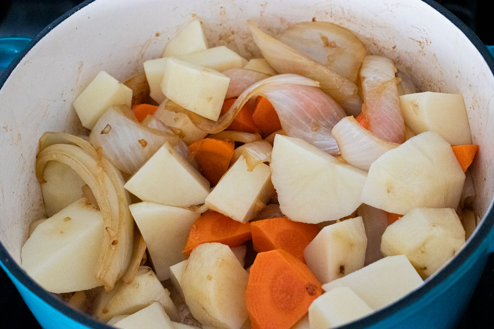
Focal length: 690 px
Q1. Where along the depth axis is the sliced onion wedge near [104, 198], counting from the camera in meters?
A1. 0.324m

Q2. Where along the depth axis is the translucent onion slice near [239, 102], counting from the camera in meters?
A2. 0.350m

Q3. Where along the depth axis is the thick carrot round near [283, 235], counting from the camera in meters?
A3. 0.323m

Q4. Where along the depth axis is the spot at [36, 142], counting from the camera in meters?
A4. 0.354m

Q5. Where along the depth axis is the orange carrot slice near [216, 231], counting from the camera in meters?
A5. 0.334m

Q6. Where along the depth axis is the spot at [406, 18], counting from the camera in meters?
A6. 0.360m

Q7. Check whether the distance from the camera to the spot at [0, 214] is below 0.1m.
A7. no

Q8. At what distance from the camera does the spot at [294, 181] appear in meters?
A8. 0.321m

